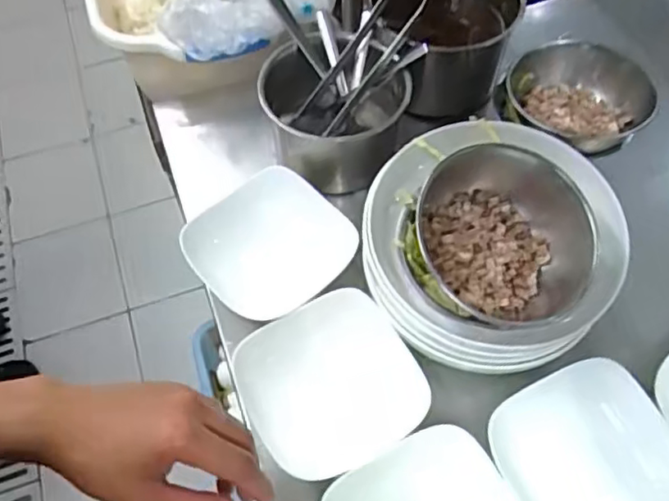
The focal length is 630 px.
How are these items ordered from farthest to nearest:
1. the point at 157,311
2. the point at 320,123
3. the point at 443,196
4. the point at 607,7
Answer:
the point at 157,311 > the point at 607,7 > the point at 320,123 > the point at 443,196

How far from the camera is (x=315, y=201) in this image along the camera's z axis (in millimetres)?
680

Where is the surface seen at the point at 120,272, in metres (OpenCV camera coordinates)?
(-0.588, 0.060, 1.729)

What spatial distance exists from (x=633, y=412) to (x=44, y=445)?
44.5cm

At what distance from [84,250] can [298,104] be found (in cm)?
120.3

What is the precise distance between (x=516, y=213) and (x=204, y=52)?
410 millimetres

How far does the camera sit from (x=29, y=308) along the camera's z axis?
1.67 meters

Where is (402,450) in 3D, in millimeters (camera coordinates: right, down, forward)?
(57, 169, 530)

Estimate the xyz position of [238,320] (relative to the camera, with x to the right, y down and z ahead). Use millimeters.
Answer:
(-95, 69, 622)

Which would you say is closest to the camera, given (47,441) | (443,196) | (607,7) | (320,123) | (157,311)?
(47,441)

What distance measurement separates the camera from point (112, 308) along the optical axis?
168.2cm

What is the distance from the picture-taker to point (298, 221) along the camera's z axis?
676 millimetres

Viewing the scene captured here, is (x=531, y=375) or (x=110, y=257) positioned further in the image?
(x=110, y=257)

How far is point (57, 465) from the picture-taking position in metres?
0.36

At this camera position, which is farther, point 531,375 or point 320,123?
point 320,123

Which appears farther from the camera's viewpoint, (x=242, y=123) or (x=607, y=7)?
(x=607, y=7)

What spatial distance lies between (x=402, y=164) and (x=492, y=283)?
0.497 ft

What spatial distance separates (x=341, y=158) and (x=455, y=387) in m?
0.26

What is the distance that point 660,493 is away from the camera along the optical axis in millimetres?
494

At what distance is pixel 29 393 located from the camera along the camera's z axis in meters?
0.37

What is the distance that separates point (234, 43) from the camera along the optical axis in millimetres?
729

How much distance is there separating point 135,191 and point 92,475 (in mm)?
1512

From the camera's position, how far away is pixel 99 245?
1759 mm
